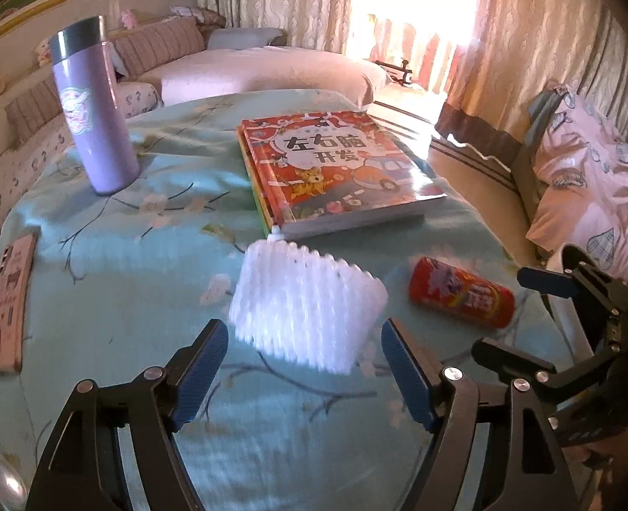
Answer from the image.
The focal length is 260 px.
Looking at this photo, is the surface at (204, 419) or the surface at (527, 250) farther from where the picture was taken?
the surface at (527, 250)
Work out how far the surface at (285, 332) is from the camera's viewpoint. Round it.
5 inches
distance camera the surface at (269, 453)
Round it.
4 inches
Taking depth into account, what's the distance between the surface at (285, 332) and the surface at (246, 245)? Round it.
3 inches
